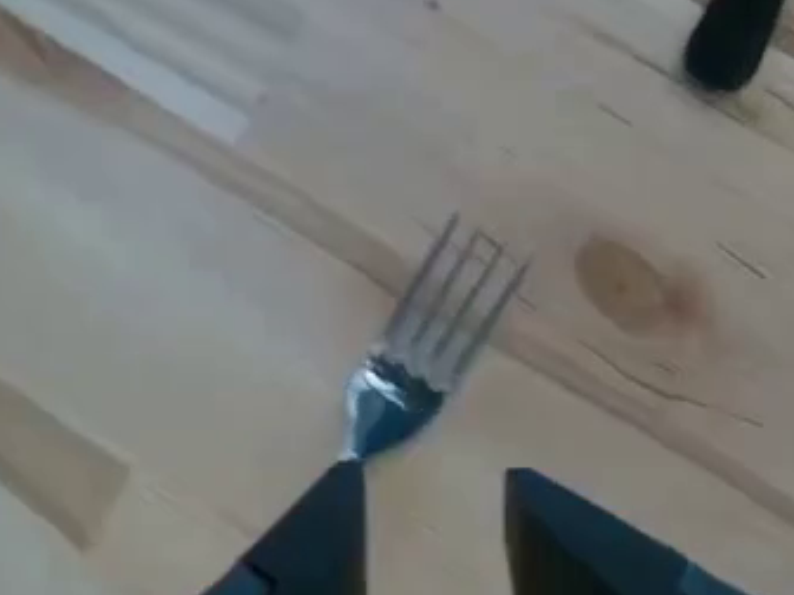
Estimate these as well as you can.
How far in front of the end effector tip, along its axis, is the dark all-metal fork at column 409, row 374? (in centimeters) Around 9.3 cm
